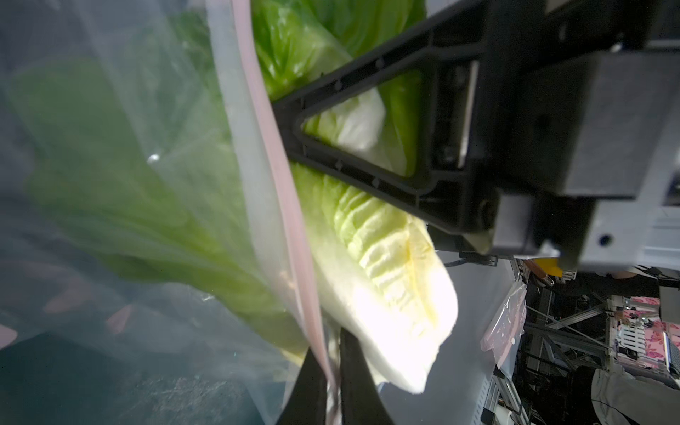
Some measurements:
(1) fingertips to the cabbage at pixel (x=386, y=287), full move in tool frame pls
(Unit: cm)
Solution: The fingertips need to go 2.0 cm right, 1.8 cm up and 0.9 cm forward.
